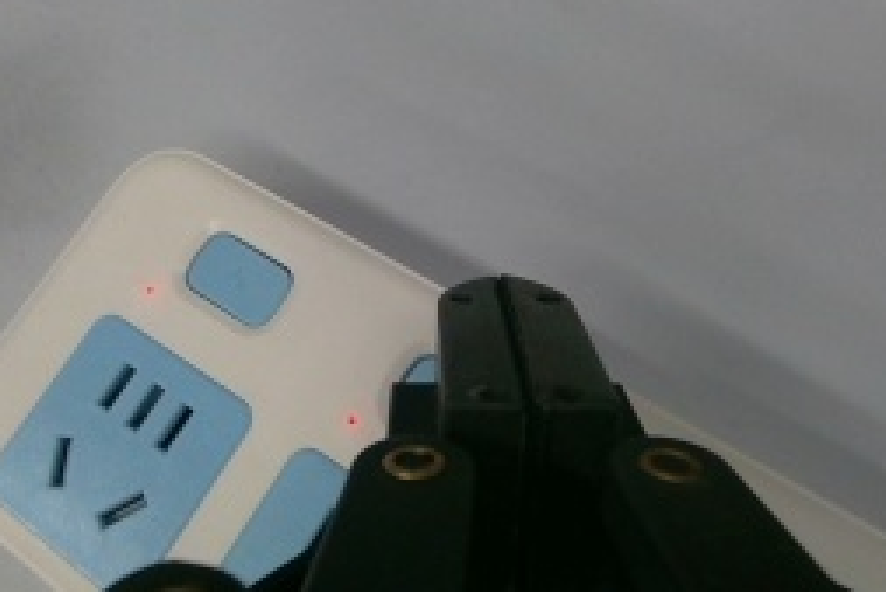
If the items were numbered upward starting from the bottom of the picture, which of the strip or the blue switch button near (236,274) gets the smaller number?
The strip
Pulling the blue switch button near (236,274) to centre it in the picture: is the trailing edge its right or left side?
Left
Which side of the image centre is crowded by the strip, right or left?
Left
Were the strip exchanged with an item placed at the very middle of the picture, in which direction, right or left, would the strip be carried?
Right
